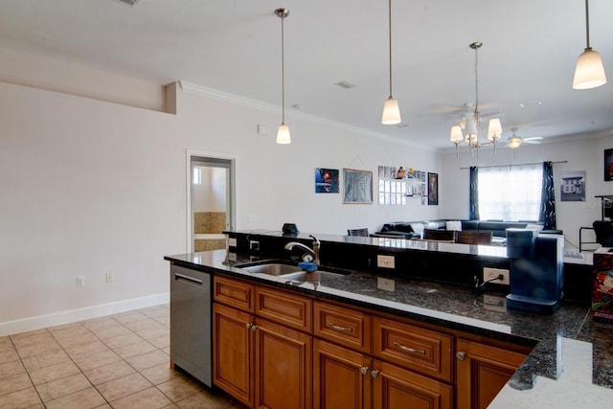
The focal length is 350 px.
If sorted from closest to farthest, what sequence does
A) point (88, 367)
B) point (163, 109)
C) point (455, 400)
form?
point (455, 400)
point (88, 367)
point (163, 109)

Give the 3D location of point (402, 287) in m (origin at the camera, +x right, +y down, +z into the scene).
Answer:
(0.49, 0.43, 1.80)

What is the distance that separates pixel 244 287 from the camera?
210 centimetres

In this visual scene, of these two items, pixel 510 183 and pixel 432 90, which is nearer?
pixel 432 90

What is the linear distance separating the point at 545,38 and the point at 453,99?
196 centimetres

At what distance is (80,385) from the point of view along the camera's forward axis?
253 cm

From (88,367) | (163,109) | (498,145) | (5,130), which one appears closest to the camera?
(88,367)

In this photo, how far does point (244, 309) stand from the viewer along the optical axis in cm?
210

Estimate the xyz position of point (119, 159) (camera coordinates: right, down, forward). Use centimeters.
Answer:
(-225, -54, 422)

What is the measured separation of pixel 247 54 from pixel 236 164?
181 centimetres

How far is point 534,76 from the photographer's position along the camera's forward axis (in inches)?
173

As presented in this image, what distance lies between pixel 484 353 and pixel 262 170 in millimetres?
4708

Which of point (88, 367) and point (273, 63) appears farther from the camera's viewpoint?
point (273, 63)

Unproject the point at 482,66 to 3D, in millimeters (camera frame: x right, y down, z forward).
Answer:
(2037, -1598, 4074)

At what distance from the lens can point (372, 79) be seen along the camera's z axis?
4.55 metres

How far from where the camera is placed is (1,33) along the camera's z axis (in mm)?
3322

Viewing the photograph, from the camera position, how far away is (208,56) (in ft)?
12.6

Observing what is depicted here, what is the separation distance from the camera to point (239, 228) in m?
5.24

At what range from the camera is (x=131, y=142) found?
430 centimetres

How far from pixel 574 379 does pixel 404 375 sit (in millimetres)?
633

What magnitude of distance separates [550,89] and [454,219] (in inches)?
231

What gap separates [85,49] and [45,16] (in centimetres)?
62

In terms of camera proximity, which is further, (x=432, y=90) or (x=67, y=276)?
(x=432, y=90)
